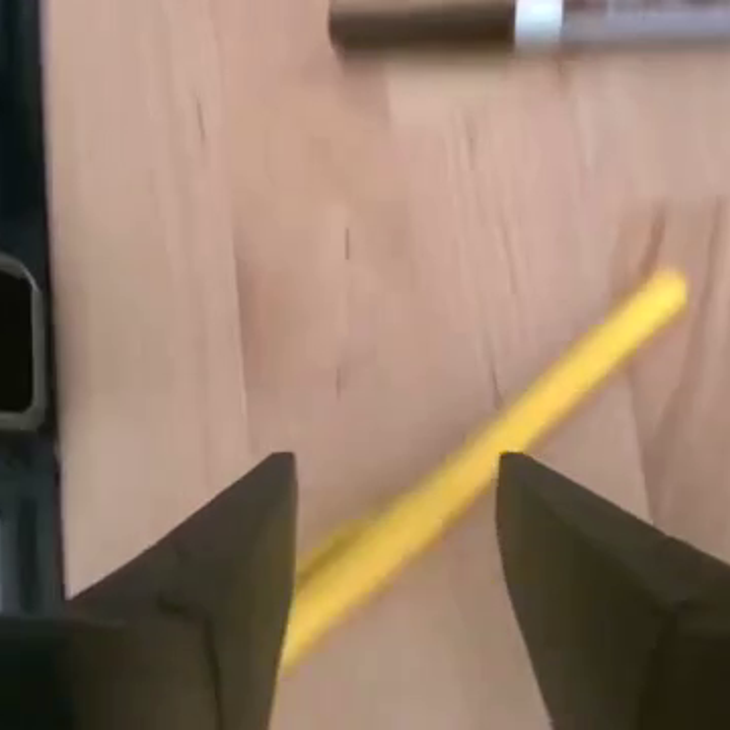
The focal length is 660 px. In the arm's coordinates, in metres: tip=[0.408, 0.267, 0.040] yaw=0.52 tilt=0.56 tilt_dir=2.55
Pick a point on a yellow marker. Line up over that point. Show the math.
Yellow marker: at (355, 564)
Spot straight below the gripper: (435, 475)
Offset right in the picture ~ -0.018 m
Offset up in the picture ~ -0.020 m
Picture right, in the arm's axes = (cos(yaw), sin(yaw)) = (cos(0.52), sin(0.52)) = (0.868, 0.497)
Picture up, in the arm's axes = (-sin(yaw), cos(yaw)) = (-0.497, 0.868)
Move = offset right * picture right + offset up * picture up = -0.018 * (0.868, 0.497) + (-0.020) * (-0.497, 0.868) = (-0.006, -0.026) m
New position = tip + move = (0.408, 0.267) + (-0.006, -0.026) = (0.402, 0.241) m
Length of the move = sqrt((-0.006)**2 + (-0.026)**2) = 0.027 m
Lined up before moving (within 0.02 m)? 0.027 >= 0.02, so no
